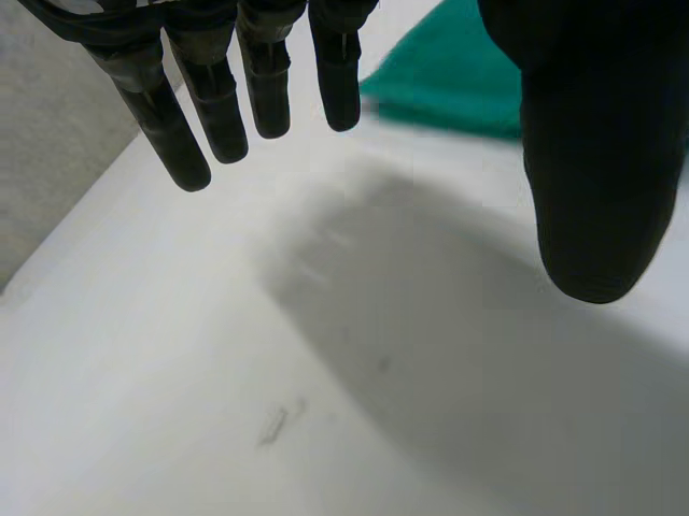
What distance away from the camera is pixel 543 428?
0.120 meters

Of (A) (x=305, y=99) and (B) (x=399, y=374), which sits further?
(A) (x=305, y=99)

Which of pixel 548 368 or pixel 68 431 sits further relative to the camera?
pixel 68 431

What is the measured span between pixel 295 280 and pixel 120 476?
0.133m

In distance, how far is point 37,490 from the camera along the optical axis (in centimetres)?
24.8

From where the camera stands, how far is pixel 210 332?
23.2 centimetres

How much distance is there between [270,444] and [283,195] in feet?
0.509

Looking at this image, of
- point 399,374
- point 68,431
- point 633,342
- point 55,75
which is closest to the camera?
point 633,342

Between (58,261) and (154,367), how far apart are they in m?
0.335

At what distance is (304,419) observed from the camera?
165 mm

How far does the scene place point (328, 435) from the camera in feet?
0.510

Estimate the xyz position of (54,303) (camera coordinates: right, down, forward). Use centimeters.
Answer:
(-29.1, 4.2, 41.8)

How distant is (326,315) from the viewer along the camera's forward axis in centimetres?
18.8

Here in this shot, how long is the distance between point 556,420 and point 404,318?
0.063 m

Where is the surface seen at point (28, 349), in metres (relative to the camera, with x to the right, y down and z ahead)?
(-0.297, 0.083, 0.392)

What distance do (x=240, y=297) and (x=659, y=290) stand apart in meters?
0.186

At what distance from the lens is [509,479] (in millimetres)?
118

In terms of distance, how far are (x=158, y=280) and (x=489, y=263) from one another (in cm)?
24.1

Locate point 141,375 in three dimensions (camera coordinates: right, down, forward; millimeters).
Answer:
(-122, 68, 251)

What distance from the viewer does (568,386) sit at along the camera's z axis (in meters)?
0.123

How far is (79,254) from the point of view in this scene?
0.456m

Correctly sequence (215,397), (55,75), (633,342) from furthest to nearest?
(55,75)
(215,397)
(633,342)

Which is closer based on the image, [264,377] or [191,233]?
[264,377]
